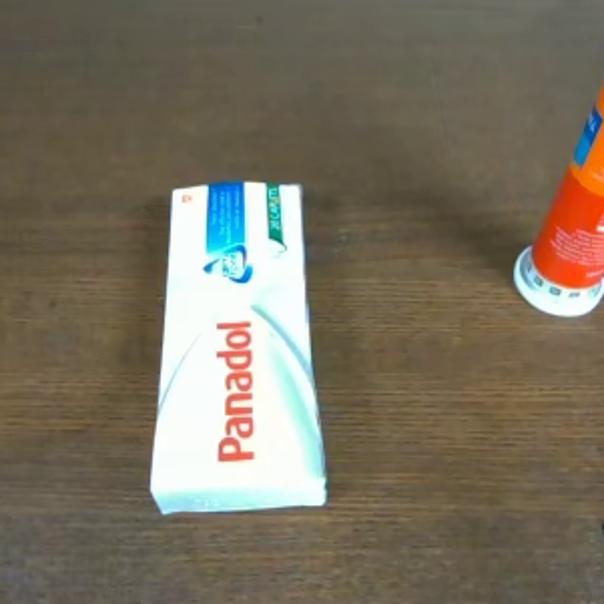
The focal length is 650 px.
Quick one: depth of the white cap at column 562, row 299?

25.0 centimetres.

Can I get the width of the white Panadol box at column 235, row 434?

4.8 centimetres.

